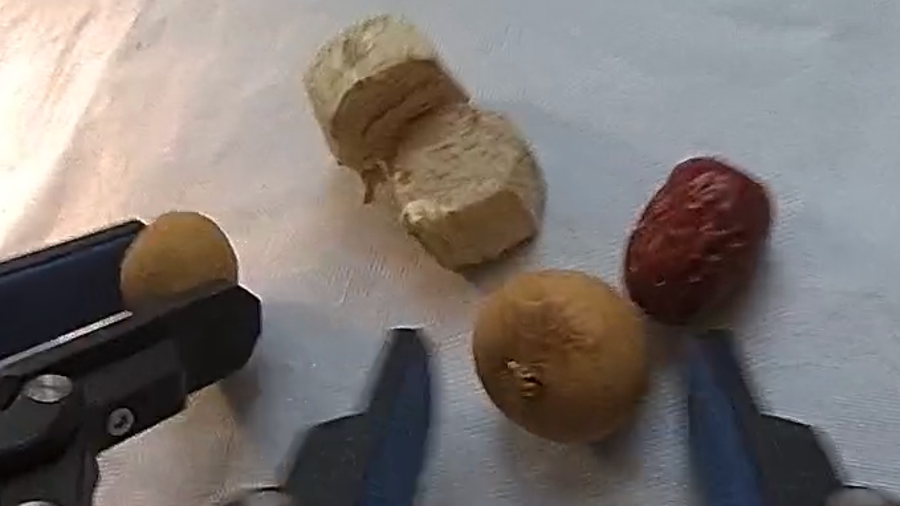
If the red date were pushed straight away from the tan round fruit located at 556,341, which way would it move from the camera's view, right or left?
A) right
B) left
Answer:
A) right
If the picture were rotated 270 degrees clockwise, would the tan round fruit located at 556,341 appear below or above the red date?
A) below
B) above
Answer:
A) below
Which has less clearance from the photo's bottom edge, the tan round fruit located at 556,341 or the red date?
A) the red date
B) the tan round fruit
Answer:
B) the tan round fruit
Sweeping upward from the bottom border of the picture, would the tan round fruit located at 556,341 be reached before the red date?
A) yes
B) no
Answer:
A) yes
